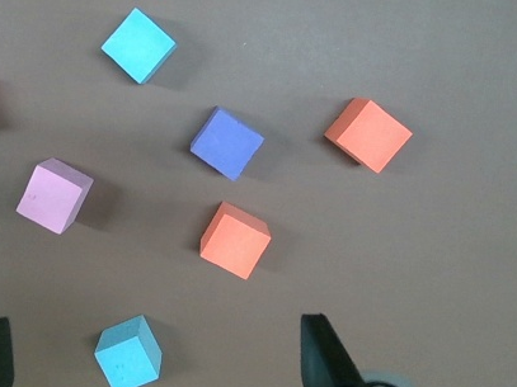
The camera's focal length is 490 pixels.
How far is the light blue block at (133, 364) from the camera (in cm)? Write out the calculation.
Real size ≈ 8.0 cm
Opposite edges: (114, 326), (144, 385)
Apparent size = √((144 − 114)² + (385 − 326)²) = 66 px
Depth = focal length × real size / apparent size = 490 × 8.0 / 66 = 59.4 cm
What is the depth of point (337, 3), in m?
0.582
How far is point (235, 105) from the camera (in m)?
0.604
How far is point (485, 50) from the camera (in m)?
0.580
